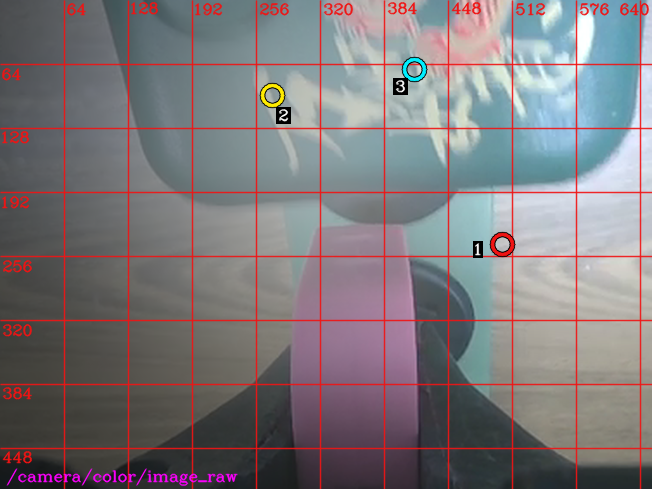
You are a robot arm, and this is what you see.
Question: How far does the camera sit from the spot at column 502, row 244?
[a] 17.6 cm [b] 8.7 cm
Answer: a

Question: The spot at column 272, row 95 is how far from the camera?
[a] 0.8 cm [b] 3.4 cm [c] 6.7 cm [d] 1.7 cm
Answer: c

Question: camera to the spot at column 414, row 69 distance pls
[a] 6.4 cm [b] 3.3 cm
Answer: a

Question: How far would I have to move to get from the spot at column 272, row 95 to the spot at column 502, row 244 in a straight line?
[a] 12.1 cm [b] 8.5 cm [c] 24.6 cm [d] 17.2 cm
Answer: a

